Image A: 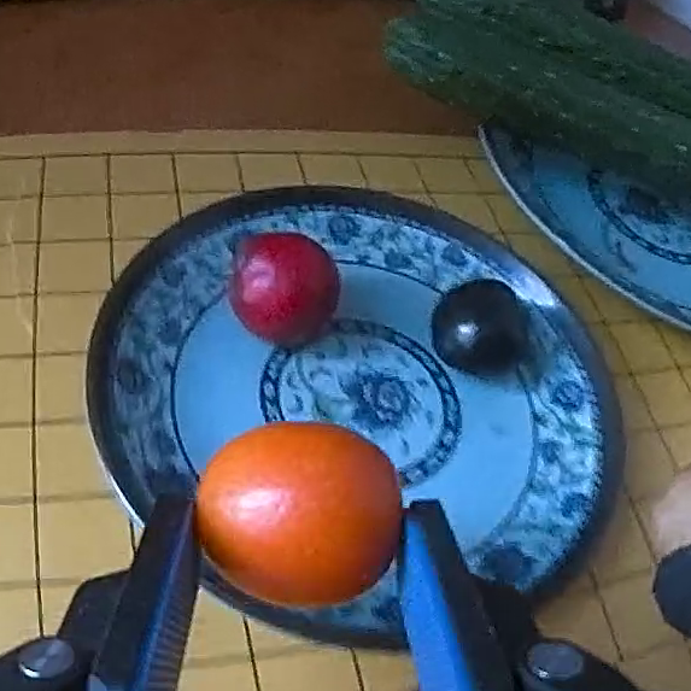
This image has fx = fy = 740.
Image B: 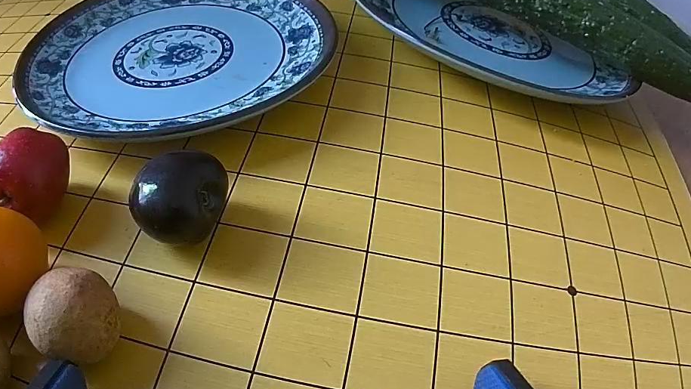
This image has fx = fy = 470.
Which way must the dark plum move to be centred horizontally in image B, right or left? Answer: Right
